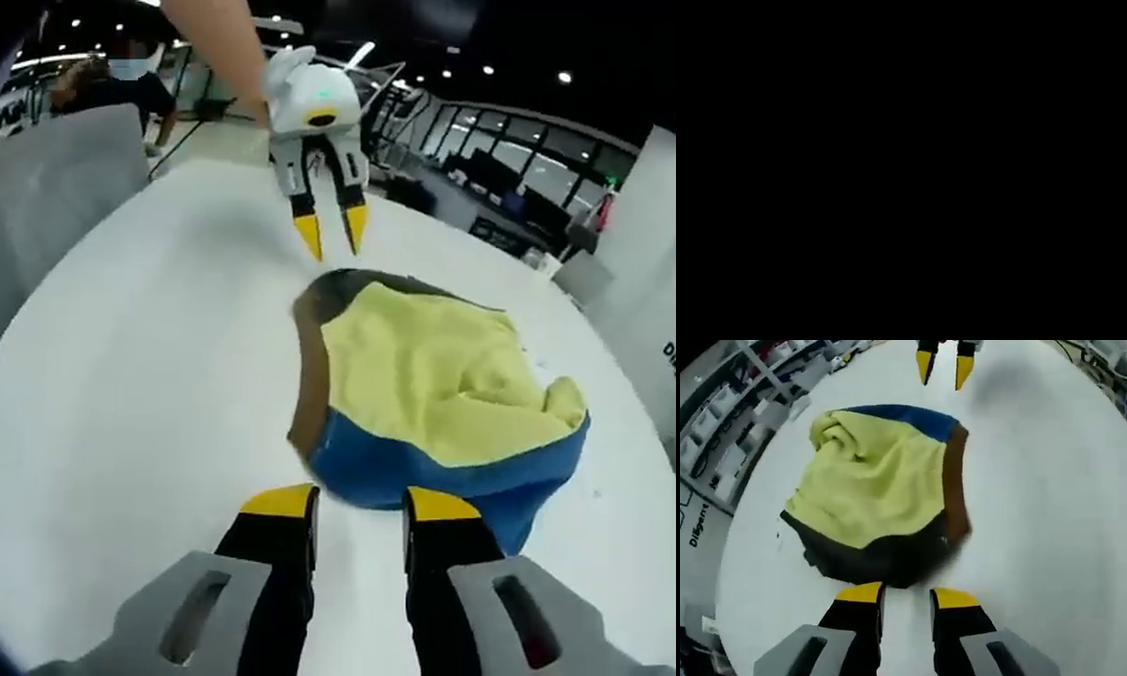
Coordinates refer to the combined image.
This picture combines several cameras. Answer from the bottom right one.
[request] Between the round white table at (1055, 522) and the bunched garment at (878, 491), which is nearer the lens?
[A] the round white table
[B] the bunched garment
[reply] [A]
[request] I want to know how far the spot at (890, 450) is from the bunched garment at (878, 491).
[A] 2.5 in
[B] 1.6 in
[C] 3.9 in
[D] 1.1 in
[reply] [A]
[request] Can you tell me whether the spot at (939, 383) or the spot at (1036, 632) is closer to the camera?
[A] the spot at (939, 383)
[B] the spot at (1036, 632)
[reply] [B]
